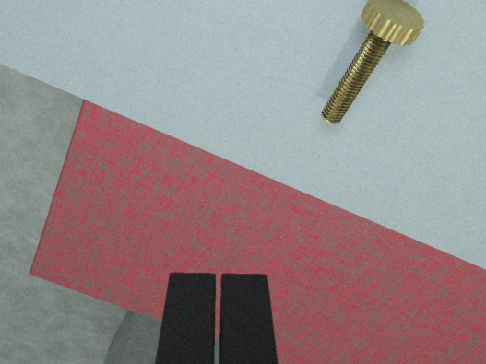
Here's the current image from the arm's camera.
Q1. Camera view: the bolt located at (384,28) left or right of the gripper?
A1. The answer is right.

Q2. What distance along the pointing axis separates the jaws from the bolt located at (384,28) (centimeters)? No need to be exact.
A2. It's 27 cm.

